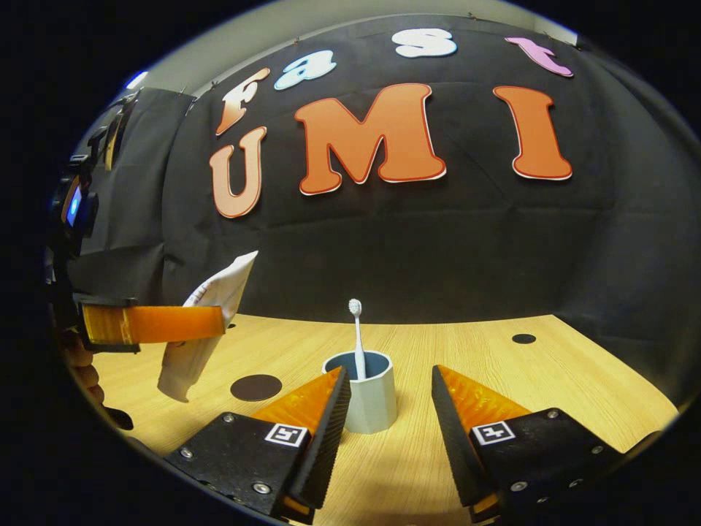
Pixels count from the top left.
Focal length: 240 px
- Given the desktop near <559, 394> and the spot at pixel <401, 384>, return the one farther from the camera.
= spot at pixel <401, 384>
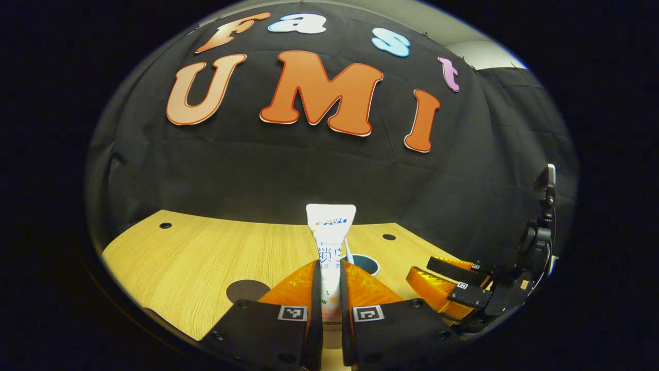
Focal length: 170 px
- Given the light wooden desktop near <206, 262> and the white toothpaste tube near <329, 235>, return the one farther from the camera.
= light wooden desktop
